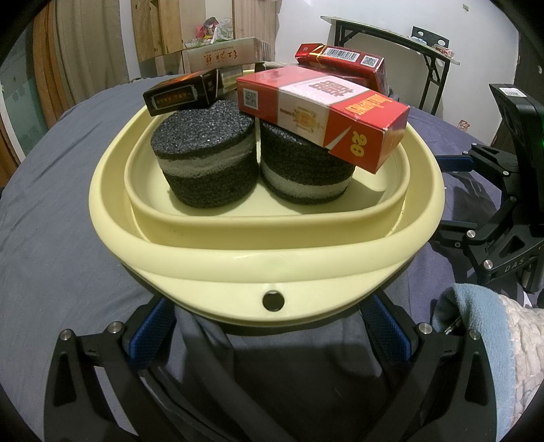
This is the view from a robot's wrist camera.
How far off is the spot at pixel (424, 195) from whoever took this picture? 10.2 cm
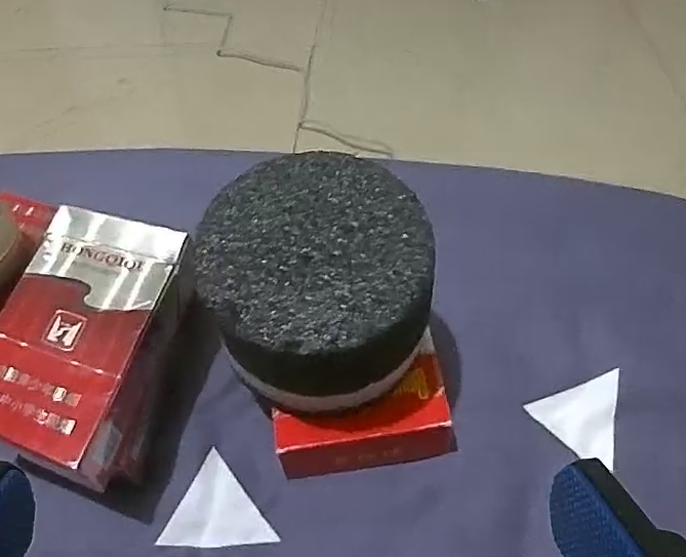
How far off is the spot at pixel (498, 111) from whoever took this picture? 143.3 cm
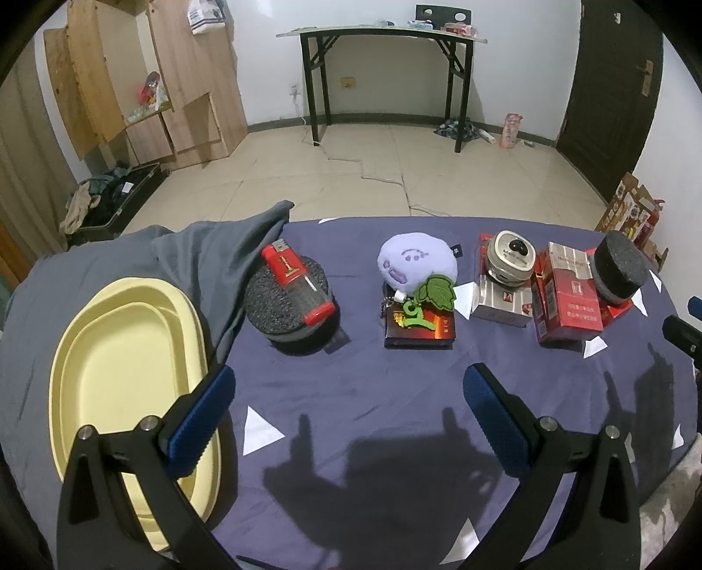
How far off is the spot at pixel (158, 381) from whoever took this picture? 20.6 cm
